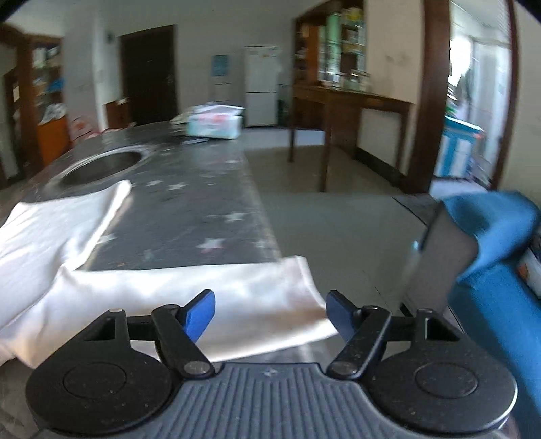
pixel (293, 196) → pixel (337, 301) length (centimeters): 173.9
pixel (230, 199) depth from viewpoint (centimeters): 32.5
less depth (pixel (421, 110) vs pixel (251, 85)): pixel (421, 110)
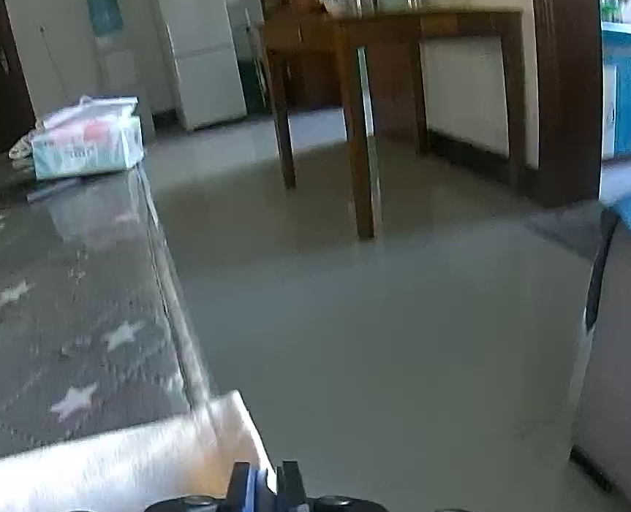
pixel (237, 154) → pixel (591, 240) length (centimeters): 210.9
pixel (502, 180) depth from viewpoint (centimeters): 224.5
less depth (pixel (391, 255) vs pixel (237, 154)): pixel (391, 255)
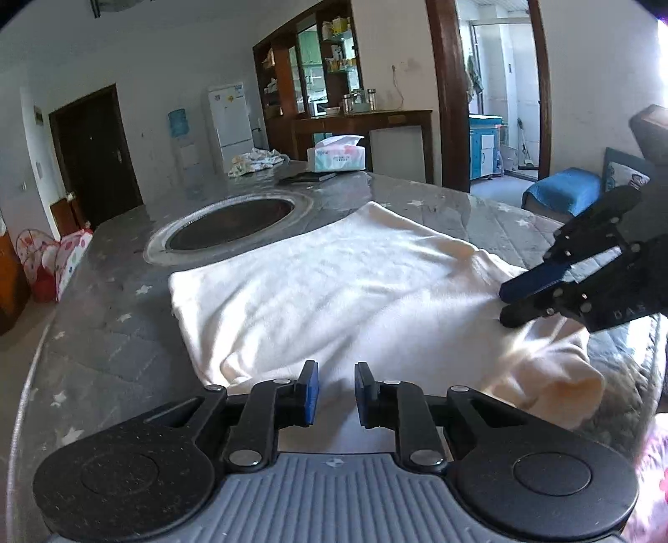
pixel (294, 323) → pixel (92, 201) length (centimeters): 466.0
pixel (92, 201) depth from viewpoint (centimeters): 318.6
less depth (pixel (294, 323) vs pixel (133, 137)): pixel (294, 323)
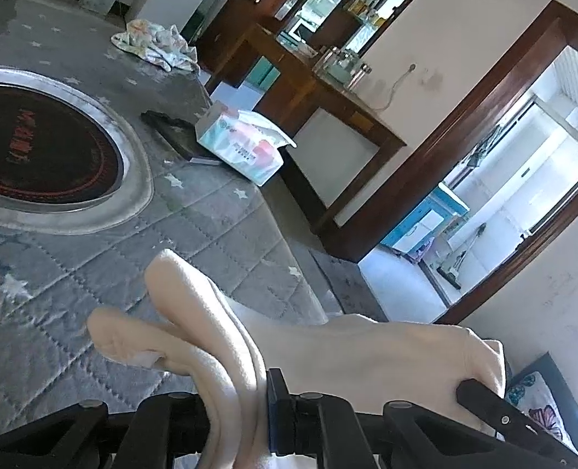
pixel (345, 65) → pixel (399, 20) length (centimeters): 57.1
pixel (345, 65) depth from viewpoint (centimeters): 227.0
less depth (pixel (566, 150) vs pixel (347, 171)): pixel (347, 171)
